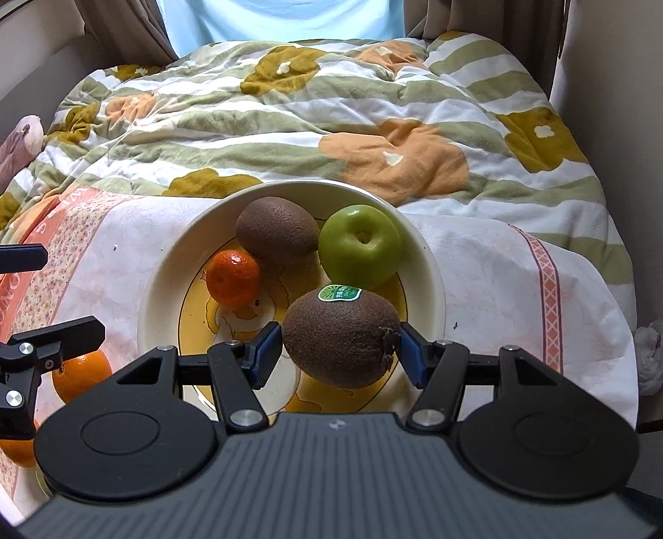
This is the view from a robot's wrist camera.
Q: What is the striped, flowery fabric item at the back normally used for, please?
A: Covering a bed
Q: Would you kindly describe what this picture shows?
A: A black gripper holds a brown kiwi over a plate with another kiwi, a green apple and a small orange fruit, with a floral-patterned bed behind it.
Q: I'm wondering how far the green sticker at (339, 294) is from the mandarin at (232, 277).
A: approximately 8.8 centimeters
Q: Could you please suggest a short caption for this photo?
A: Robot gripper picking up a kiwi
